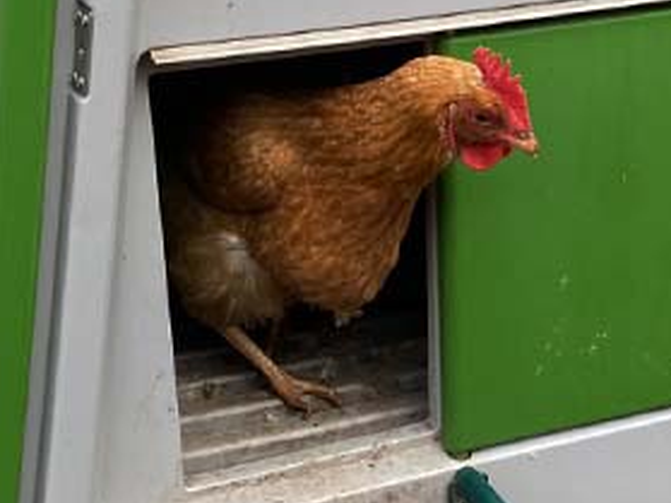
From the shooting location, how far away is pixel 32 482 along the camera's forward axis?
4.59 feet

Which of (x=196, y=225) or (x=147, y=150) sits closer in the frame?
(x=147, y=150)

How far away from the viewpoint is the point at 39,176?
1.28 m

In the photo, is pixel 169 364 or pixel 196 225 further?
pixel 196 225

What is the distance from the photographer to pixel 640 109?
1.53 metres

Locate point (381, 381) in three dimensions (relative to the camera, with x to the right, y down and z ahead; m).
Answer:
(0.06, 0.17, 1.88)

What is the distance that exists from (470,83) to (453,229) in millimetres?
190

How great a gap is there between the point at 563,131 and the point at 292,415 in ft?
1.66

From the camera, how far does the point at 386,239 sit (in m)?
1.68

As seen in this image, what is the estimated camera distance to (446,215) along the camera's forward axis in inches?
60.8

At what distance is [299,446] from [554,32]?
558 mm

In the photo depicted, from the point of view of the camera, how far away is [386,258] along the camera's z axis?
1.69 m

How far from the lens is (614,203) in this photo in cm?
156

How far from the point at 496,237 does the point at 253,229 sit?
362 millimetres

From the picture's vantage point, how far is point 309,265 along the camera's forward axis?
1715mm

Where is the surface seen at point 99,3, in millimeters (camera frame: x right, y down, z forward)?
(-202, -214, 1238)

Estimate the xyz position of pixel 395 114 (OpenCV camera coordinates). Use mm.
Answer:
(64, -145, 1508)

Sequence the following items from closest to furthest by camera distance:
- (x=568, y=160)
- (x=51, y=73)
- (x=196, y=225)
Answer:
(x=51, y=73) < (x=568, y=160) < (x=196, y=225)

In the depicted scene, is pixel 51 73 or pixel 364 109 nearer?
pixel 51 73

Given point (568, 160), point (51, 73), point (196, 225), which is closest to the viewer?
point (51, 73)

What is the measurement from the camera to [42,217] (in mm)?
1302

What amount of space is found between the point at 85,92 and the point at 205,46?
0.42 ft

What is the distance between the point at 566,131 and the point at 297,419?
0.50m
